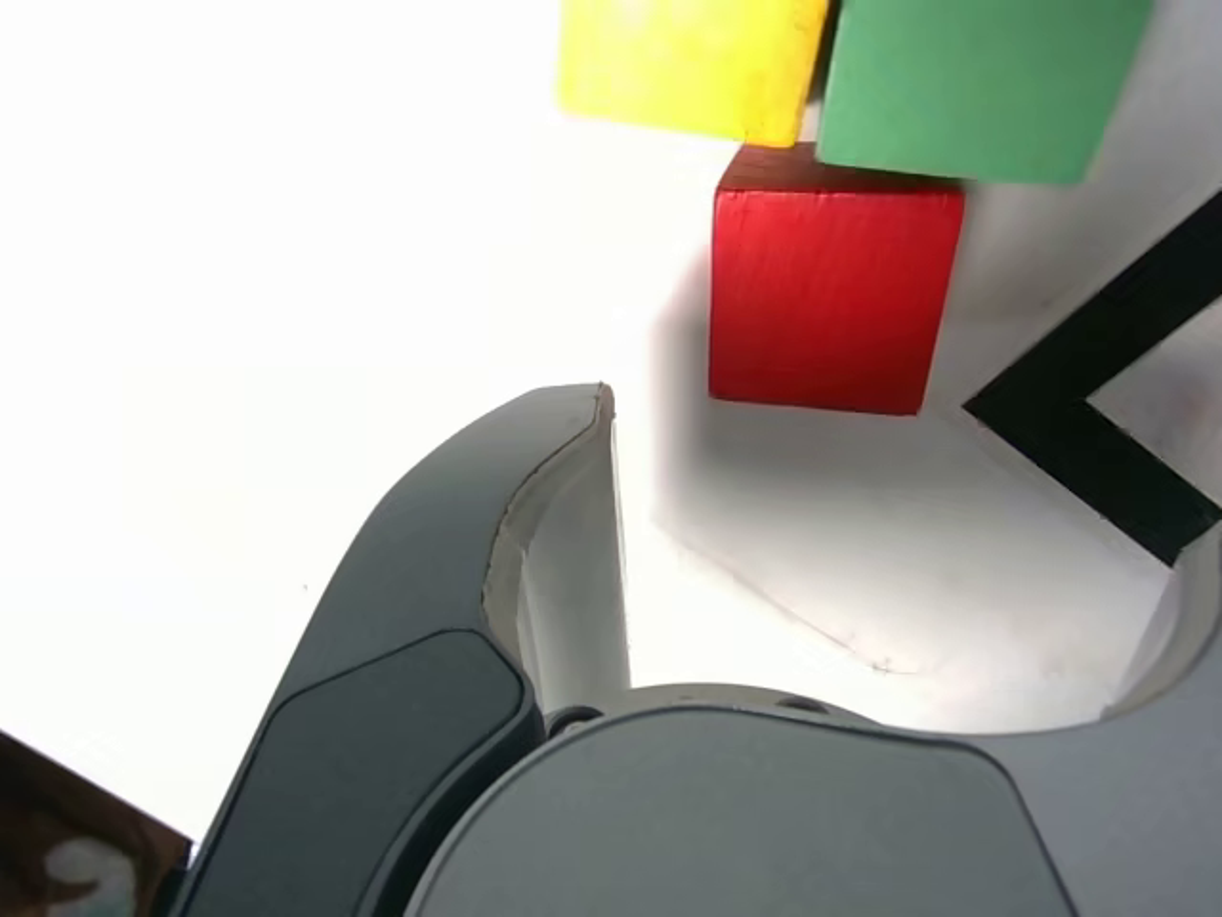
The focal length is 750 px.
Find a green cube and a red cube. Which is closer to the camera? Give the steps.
Green cube: at (972, 83), depth: about 10.6 cm
Red cube: at (835, 291), depth: about 12.9 cm
Comparison: 10.6 < 12.9
Closer: green cube
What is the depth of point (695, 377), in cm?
18.9
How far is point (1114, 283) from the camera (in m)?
0.152
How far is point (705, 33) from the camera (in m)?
0.112
